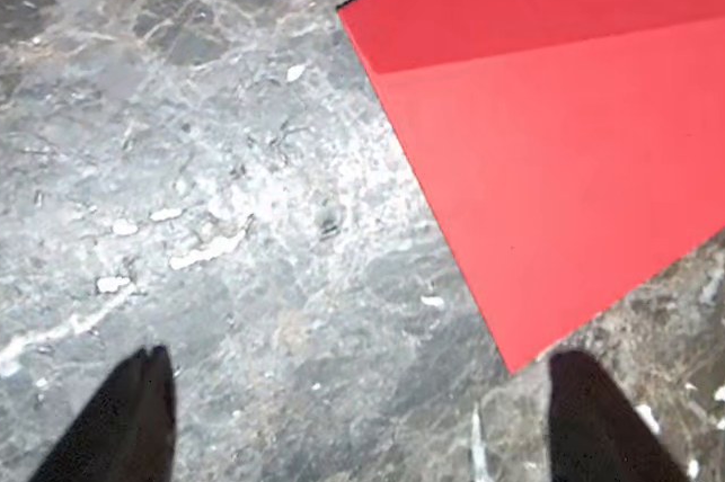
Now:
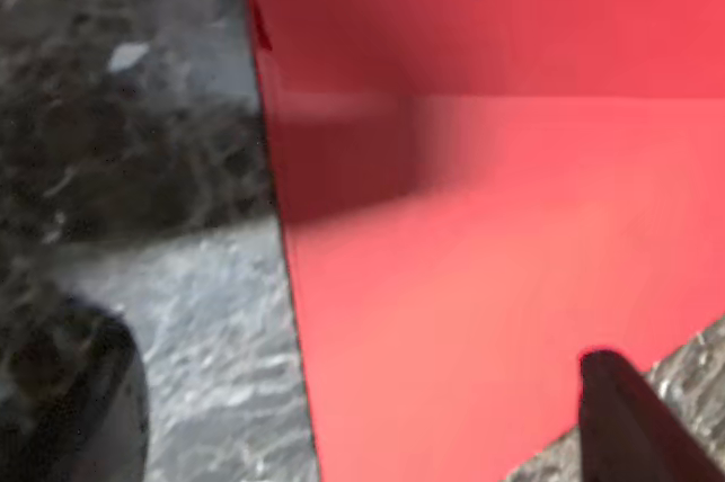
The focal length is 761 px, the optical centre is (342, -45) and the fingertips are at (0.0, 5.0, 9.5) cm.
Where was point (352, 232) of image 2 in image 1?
[448, 146]
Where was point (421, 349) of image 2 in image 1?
[521, 214]
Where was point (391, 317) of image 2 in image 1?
[492, 194]
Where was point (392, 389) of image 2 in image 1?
[508, 240]
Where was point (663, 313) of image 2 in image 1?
out of view
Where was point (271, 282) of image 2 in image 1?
[405, 179]
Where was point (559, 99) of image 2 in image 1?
[562, 45]
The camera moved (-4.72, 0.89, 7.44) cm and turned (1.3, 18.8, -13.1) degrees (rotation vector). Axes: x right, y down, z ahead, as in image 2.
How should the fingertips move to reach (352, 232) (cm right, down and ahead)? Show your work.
In image 1: (448, 146)
Lens distortion: small
Without the rotation = (448, 146) rotated by (-1.3, -18.8, 13.1) degrees = (148, 159)
Parallax in x = 148 - 352 = -204 px
Pixels from centre = 148 - 342 = -194 px
Depth = (focal length * move right - pixels from centre * move ahead) / parallax = (761 * (-4.72) - (-194) * 7.44) / (-204) = (-3591.92 - (-1443.36)) / (-204) = -2148.56 / (-204) = 10.5 cm
Right of the camera ~ 0.1 cm
Down from the camera ~ 3.6 cm
Offset = (right, down, depth) - fingertips = (0.1, 3.6, 10.5) - (0.0, 5.0, 9.5) = (0.1, -1.4, 1.0) cm
Between the fingers? no
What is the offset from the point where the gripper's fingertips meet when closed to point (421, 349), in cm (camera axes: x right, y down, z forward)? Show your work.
In image 1: (521, 214)
Lens distortion: small
Without the rotation = (521, 214) rotated by (-1.3, -18.8, 13.1) degrees = (205, 236)
Parallax in x = 205 - 421 = -216 px
Pixels from centre = 205 - 342 = -137 px
Depth = (focal length * move right - pixels from centre * move ahead) / parallax = (761 * (-4.72) - (-137) * 7.44) / (-216) = (-3591.92 - (-1019.28)) / (-216) = -2572.64 / (-216) = 11.9 cm
Right of the camera ~ 1.2 cm
Down from the camera ~ 5.8 cm
Offset = (right, down, depth) - fingertips = (1.2, 5.8, 11.9) - (0.0, 5.0, 9.5) = (1.2, 0.8, 2.4) cm
Between the fingers? no
